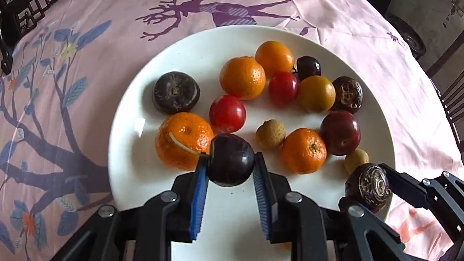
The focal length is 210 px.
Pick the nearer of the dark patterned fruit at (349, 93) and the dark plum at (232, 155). dark plum
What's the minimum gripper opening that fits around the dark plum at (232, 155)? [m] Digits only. 0.024
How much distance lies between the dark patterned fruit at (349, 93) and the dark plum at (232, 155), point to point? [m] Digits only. 0.146
